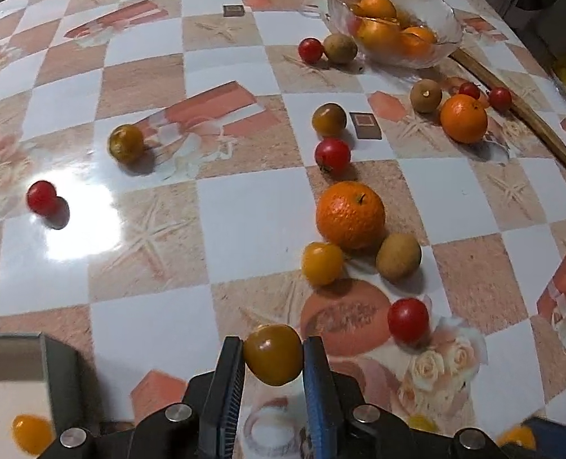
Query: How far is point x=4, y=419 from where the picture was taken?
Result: Approximately 12.0 centimetres.
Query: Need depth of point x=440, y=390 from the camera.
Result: Depth: 16.4 centimetres.
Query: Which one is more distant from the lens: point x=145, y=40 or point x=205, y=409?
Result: Point x=145, y=40 is further.
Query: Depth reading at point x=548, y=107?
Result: It's roughly 30.2 centimetres from the lens.
